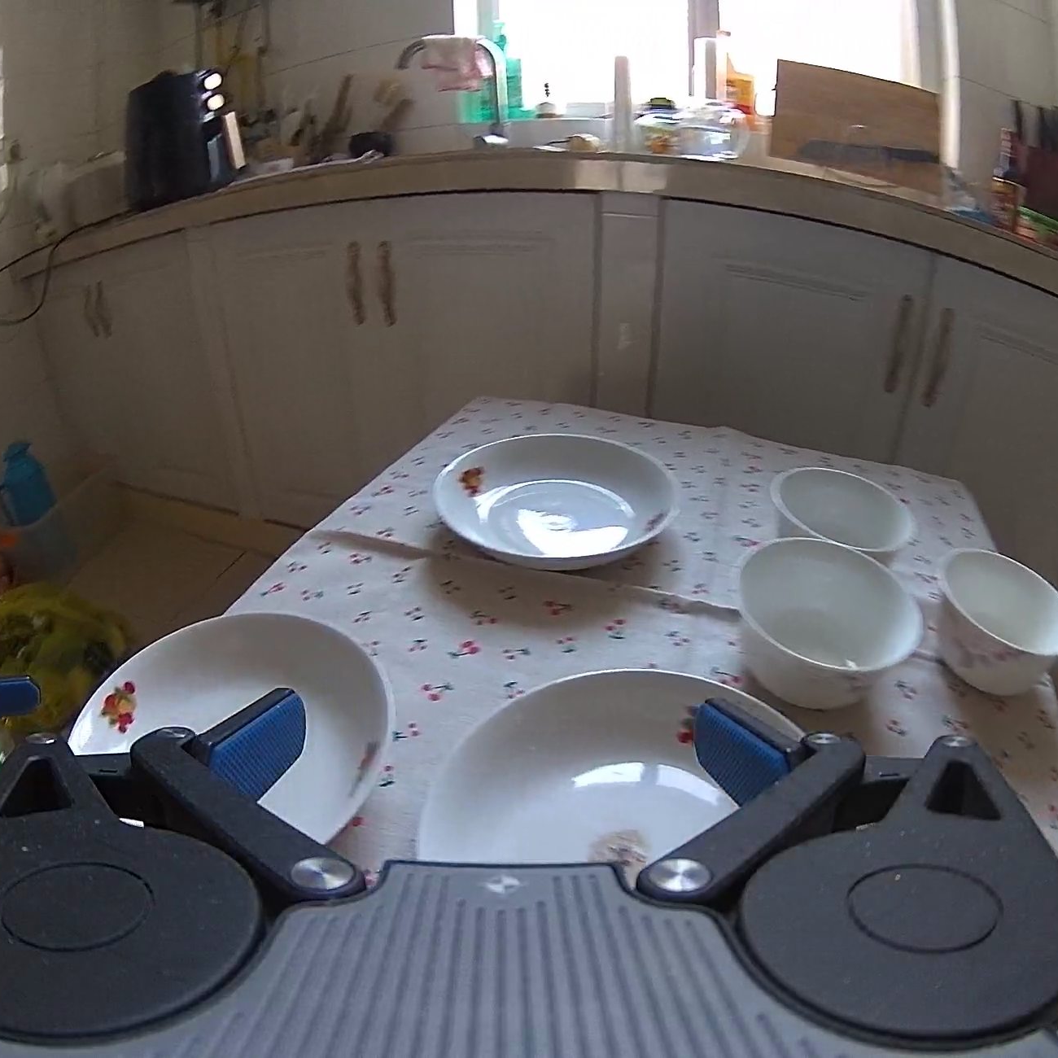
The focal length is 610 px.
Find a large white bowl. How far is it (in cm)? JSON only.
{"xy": [543, 501], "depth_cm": 49.3}
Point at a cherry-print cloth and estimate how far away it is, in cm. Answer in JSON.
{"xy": [465, 630], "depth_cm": 37.3}
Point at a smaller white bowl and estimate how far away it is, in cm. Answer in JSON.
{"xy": [828, 618], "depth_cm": 33.9}
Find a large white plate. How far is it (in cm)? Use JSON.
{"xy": [194, 677], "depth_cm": 32.3}
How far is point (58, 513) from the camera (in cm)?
128.9
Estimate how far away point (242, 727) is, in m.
0.104
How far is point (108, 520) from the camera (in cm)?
147.9
